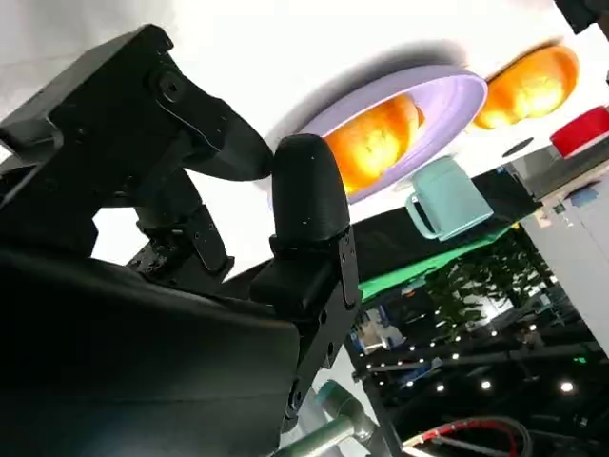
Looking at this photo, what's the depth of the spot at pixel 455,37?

0.239 m

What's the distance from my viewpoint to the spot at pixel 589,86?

0.496 m

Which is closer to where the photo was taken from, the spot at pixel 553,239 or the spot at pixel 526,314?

the spot at pixel 553,239

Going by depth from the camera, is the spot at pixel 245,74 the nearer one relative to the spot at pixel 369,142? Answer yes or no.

yes

